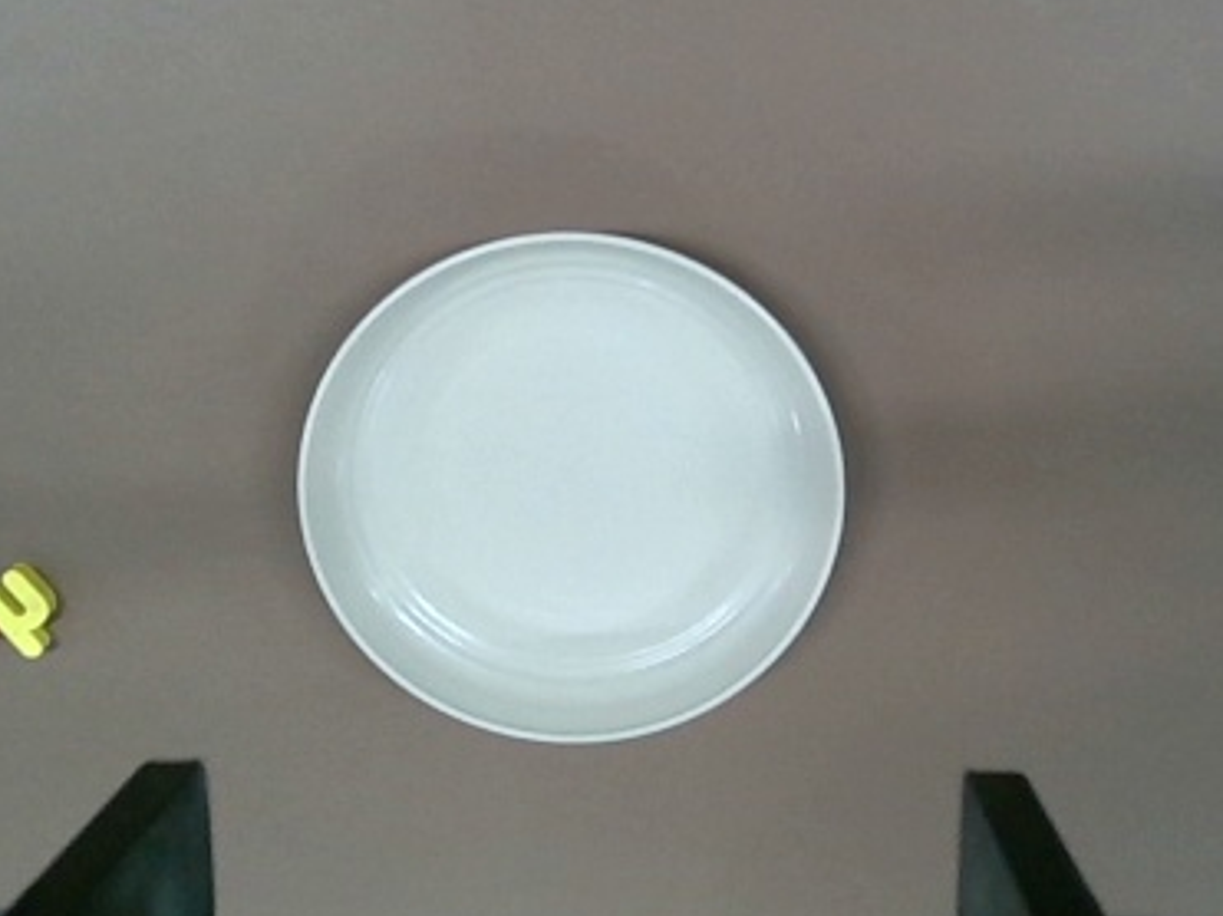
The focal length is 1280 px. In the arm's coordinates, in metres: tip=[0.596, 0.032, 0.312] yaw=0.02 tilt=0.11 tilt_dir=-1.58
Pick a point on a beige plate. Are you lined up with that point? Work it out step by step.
Beige plate: at (571, 486)
Where the gripper would land: (644, 307)
Error right in the image ≈ -0.028 m
Error up in the image ≈ -0.069 m
Image right, in the arm's axes = (cos(yaw), sin(yaw)) = (cos(0.02), sin(0.02)) = (1.000, 0.020)
Image up, in the arm's axes = (-sin(yaw), cos(yaw)) = (-0.020, 1.000)
Move = error right × image right + error up × image up = -0.028 × (1.000, 0.020) + (-0.069) × (-0.020, 1.000) = (-0.027, -0.070) m
New position = tip + move = (0.596, 0.032) + (-0.027, -0.070) = (0.569, -0.038) m
Length of the move = √((-0.027)² + (-0.070)²) = 0.075 m
Lined up (within 0.02 m)? 0.075 ≥ 0.02, so no
